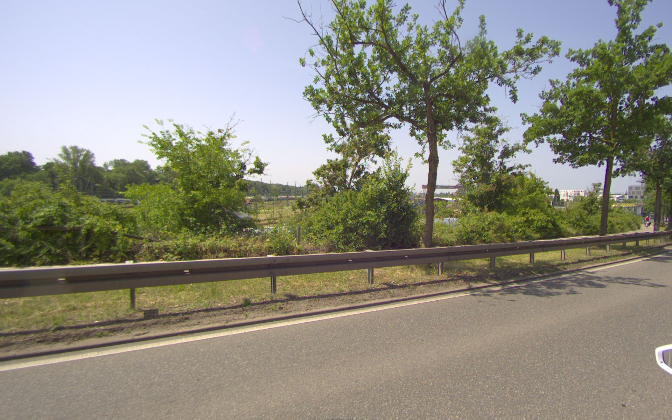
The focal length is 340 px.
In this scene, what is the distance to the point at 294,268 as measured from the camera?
212 inches

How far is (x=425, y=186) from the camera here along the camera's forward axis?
8.31m

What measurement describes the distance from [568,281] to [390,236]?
521 cm

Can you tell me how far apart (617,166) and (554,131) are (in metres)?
12.0

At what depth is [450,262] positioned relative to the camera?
8.94m

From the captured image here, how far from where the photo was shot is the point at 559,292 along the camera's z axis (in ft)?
22.1

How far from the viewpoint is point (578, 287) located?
7206 millimetres

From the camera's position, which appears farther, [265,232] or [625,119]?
[625,119]

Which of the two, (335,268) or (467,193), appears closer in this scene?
(335,268)

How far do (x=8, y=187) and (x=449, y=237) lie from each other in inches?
512

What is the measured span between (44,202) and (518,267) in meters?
11.0

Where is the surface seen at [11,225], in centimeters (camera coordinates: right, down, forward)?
(-645, 25, 679)

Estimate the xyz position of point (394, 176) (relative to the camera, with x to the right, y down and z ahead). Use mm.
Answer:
(1968, -1191, 11992)

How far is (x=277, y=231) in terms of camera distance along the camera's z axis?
9.36 m

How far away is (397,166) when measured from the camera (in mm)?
12206

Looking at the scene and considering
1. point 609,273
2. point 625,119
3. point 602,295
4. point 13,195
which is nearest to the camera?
point 602,295

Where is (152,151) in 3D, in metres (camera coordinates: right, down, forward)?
(-5.54, -1.75, 10.26)

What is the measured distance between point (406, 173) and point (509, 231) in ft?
23.3

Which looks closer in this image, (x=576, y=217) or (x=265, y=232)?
(x=265, y=232)

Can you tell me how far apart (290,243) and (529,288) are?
5.92m

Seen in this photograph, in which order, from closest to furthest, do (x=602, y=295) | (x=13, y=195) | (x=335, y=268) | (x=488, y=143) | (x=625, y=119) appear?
(x=335, y=268), (x=602, y=295), (x=13, y=195), (x=625, y=119), (x=488, y=143)

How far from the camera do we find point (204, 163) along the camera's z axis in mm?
10267

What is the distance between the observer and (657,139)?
71.4 feet
